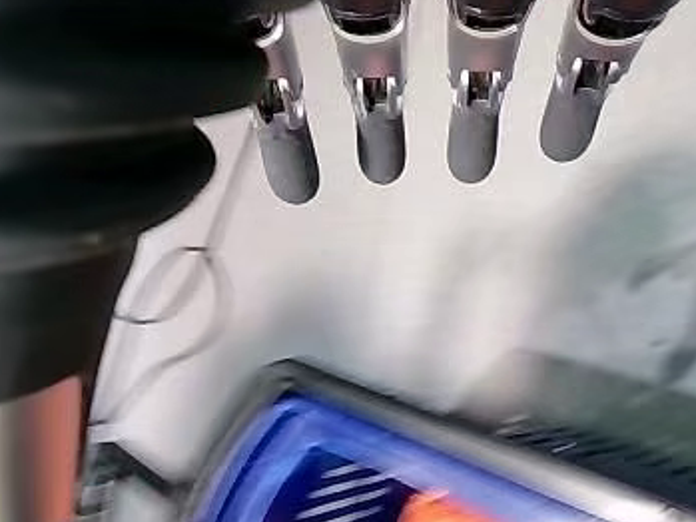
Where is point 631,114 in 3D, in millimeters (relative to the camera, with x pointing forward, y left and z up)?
(591, -268, 139)

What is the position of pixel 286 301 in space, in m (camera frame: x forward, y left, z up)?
(0.812, 0.078, -0.053)

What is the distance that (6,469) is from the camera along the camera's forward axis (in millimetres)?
69

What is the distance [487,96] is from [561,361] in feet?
1.545

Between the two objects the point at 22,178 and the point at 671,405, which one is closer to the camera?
the point at 22,178

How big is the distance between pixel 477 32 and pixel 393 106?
0.084 feet

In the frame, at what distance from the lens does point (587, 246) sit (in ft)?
1.953

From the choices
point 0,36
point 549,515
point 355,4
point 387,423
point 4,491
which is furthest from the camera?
point 387,423

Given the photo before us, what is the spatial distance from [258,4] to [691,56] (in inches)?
24.21

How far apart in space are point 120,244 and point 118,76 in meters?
0.017

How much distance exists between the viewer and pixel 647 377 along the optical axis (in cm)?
53.9

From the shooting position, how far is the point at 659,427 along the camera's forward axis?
524 millimetres

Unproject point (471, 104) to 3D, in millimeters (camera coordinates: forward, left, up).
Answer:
(175, -34, 43)

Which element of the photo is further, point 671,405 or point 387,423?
point 671,405

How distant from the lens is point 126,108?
0.055m

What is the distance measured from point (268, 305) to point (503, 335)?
32.9cm

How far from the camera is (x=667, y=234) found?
55.3cm

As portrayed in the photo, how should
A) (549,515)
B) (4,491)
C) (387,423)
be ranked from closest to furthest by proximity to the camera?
(4,491), (549,515), (387,423)

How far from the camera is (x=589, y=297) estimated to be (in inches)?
23.05

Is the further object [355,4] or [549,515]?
[549,515]

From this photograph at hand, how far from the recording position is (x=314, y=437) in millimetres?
295

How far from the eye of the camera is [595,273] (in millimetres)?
586

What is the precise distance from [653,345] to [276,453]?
0.390m
